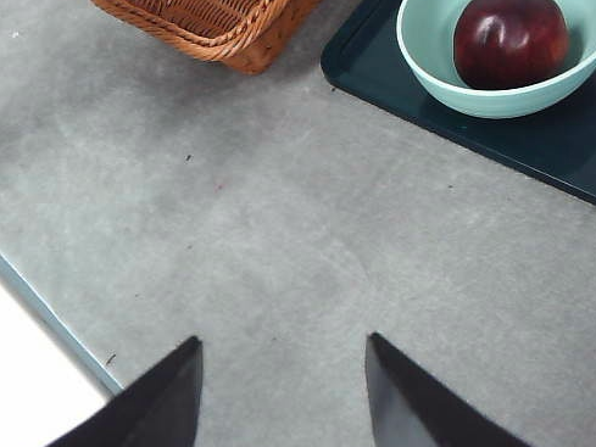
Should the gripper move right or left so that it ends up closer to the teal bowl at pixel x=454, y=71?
right
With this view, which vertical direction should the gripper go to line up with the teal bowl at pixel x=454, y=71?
up
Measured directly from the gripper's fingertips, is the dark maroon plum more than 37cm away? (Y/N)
N
